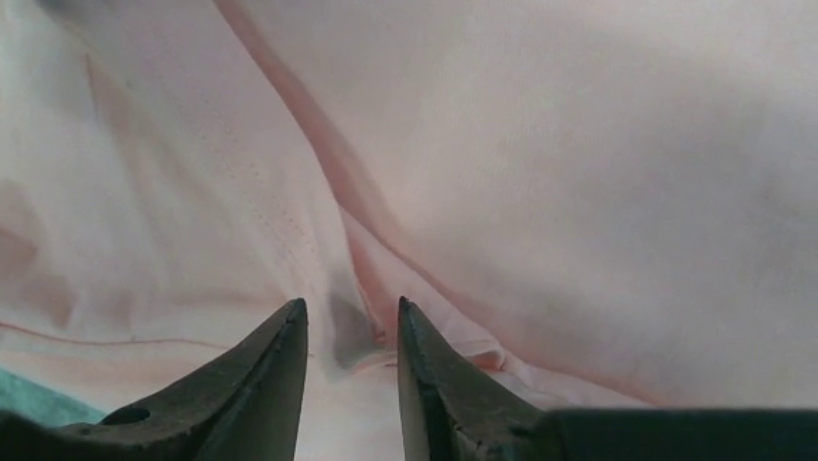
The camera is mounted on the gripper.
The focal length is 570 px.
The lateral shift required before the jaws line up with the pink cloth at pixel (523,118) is 2 in to the right.
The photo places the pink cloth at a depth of 6 in.
